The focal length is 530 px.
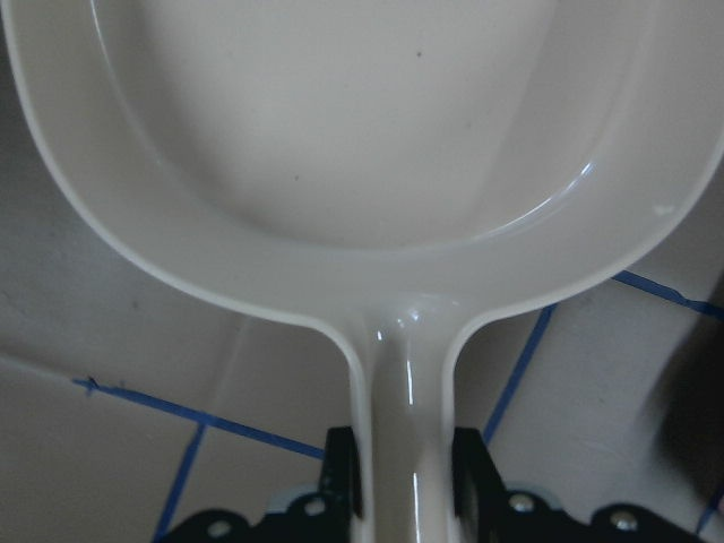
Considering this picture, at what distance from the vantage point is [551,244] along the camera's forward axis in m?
0.18

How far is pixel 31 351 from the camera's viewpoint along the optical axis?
0.43 metres

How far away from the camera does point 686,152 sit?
16.7 cm

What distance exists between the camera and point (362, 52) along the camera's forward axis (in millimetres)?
196

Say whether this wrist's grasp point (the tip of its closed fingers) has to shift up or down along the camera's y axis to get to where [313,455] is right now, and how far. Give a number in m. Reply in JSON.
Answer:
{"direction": "down", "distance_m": 0.104}

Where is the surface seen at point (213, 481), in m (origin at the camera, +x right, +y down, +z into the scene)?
(-0.133, 0.185, 0.464)

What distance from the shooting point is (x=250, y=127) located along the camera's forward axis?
20.0cm

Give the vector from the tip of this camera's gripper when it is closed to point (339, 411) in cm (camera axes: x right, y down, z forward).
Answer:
(-3.3, 6.3, 29.6)

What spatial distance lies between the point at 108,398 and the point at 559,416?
15.37 inches

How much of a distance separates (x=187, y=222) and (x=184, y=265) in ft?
0.11

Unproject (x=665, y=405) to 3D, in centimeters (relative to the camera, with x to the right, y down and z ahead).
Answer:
(27.0, 12.0, 47.1)

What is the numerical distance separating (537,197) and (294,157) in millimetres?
95

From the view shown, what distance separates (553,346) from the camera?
0.45m

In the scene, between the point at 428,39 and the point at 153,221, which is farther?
the point at 428,39

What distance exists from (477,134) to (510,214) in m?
0.03

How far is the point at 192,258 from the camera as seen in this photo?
165mm

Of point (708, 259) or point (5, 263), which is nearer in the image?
point (5, 263)

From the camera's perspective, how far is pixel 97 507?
46.4 centimetres

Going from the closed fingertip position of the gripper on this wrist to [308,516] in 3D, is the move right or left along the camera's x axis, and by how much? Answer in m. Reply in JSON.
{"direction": "left", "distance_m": 0.023}

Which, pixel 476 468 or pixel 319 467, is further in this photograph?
pixel 319 467

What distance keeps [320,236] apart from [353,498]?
0.333 feet

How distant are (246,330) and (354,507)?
31.6 cm

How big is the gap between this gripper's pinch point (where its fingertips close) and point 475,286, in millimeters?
58

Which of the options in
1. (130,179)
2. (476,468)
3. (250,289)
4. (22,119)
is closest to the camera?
(476,468)

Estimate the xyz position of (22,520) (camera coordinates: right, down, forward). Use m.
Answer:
(-0.305, 0.222, 0.464)

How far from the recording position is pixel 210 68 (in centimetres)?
19.5

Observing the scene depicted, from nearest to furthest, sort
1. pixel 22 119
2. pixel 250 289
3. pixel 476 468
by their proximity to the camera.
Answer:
1. pixel 476 468
2. pixel 250 289
3. pixel 22 119
